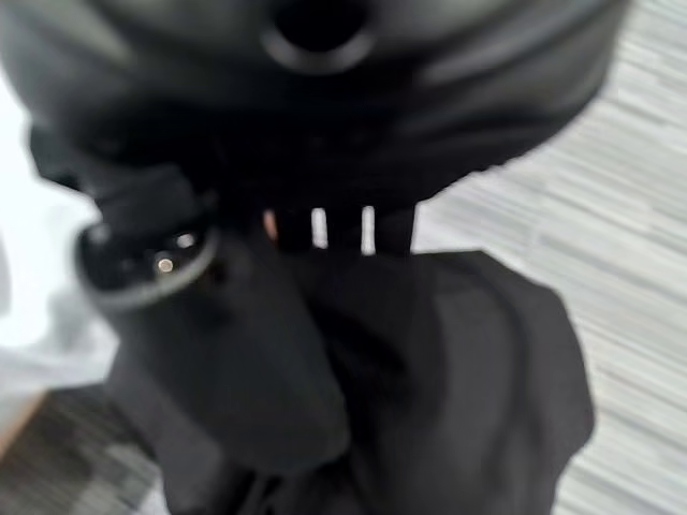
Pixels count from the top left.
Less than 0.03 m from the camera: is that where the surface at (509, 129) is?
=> nope
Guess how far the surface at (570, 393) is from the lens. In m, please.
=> approximately 0.092 m
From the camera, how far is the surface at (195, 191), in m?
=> approximately 0.063 m
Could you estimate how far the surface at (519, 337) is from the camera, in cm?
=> approximately 9.1 cm
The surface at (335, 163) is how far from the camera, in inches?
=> approximately 2.5 in
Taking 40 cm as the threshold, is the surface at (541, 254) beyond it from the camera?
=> yep
